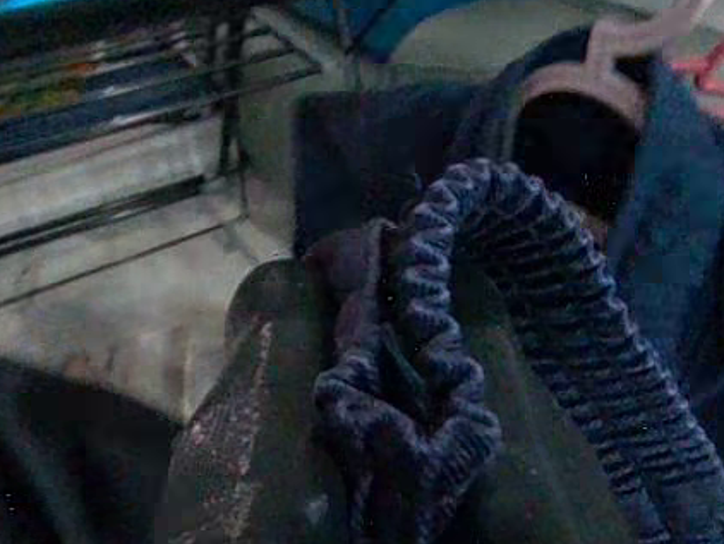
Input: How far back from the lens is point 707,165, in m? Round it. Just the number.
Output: 0.22
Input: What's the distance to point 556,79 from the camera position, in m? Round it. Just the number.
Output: 0.24
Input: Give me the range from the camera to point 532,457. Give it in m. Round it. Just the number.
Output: 0.06
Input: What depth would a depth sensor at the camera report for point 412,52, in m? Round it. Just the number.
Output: 0.78
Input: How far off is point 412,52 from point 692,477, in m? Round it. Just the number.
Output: 0.72
